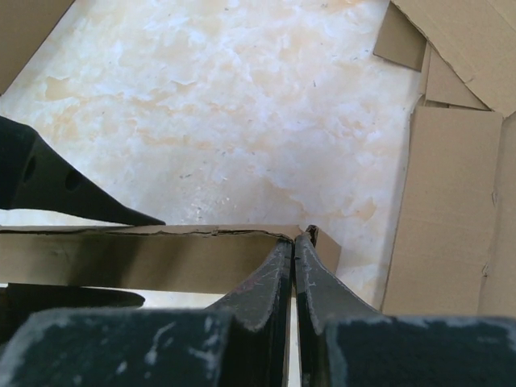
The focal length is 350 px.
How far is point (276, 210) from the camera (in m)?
0.30
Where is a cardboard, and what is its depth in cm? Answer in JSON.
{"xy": [172, 258], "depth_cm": 16.3}
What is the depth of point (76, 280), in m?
0.17
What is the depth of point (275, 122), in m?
0.32
